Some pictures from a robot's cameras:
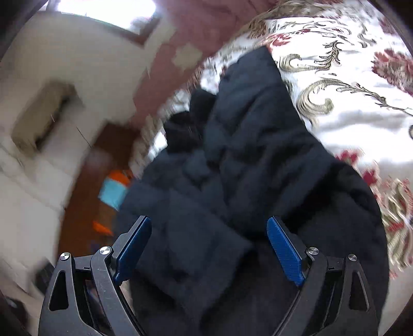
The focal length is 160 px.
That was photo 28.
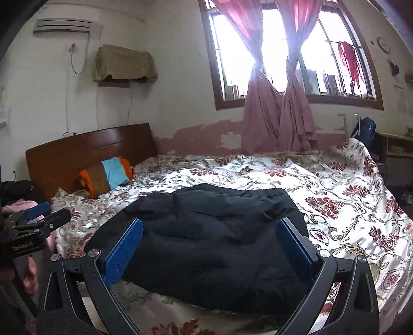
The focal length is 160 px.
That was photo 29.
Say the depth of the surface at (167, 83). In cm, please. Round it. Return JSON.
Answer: {"estimate_cm": 160}
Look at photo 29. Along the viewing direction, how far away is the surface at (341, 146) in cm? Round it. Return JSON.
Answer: {"estimate_cm": 90}
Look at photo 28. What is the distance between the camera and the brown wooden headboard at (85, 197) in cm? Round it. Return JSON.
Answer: {"estimate_cm": 99}
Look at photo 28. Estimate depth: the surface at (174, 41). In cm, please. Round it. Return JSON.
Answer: {"estimate_cm": 77}
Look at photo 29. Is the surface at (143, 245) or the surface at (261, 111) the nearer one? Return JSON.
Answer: {"estimate": "surface at (143, 245)"}
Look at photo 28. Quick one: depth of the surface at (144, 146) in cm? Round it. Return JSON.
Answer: {"estimate_cm": 130}
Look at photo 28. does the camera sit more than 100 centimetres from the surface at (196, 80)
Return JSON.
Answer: {"estimate": false}
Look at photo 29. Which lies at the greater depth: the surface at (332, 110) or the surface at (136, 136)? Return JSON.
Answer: {"estimate": "surface at (136, 136)"}
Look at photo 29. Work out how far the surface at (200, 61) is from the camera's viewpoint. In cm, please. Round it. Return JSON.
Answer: {"estimate_cm": 136}
